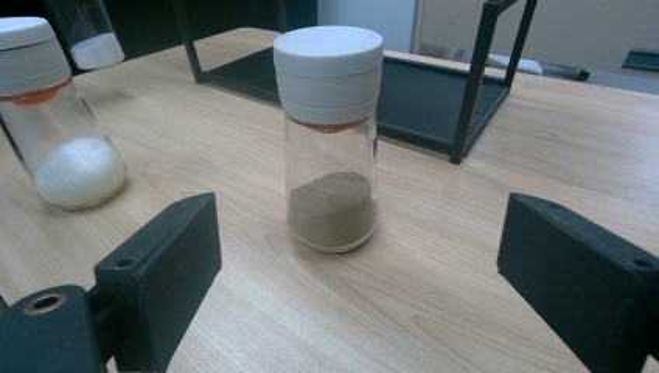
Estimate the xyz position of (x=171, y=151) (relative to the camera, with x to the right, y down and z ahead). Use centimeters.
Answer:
(-17.6, -3.9, 37.8)

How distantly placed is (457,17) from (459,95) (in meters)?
1.346

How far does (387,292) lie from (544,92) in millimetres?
435

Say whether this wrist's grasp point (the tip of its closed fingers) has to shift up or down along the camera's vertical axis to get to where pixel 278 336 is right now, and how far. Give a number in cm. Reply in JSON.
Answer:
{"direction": "down", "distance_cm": 8.3}

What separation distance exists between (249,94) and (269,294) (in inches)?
13.73

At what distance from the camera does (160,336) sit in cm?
6.4

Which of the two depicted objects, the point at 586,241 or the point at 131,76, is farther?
the point at 131,76

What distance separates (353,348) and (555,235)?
5.85 inches

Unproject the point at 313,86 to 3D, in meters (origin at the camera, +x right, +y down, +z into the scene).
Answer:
(-0.008, -0.052, 0.177)

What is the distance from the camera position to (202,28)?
1007mm

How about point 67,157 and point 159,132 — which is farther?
point 159,132

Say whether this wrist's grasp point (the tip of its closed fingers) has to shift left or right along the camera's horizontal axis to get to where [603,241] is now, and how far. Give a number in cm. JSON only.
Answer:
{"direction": "right", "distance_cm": 4.8}

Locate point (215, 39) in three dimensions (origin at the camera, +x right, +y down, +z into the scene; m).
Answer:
(-0.260, -0.336, 0.769)

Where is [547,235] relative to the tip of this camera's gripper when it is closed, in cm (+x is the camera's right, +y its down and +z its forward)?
(4.3, 0.5, -3.3)

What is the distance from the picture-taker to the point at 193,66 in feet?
1.735

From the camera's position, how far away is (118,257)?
0.203 feet

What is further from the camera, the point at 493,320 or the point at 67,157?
the point at 67,157

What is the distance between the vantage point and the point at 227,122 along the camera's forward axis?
43.5cm

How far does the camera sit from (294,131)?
0.672ft

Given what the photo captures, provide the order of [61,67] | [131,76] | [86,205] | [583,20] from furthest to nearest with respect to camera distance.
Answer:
[583,20]
[131,76]
[86,205]
[61,67]

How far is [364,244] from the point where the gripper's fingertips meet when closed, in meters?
0.153

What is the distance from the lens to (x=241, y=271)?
24.2 centimetres

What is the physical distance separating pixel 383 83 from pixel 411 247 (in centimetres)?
31.0

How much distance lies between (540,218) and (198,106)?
1.554ft

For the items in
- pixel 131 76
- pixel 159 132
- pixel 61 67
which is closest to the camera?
pixel 61 67

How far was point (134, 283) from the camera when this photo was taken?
2.30 inches

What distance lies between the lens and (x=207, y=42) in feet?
2.473
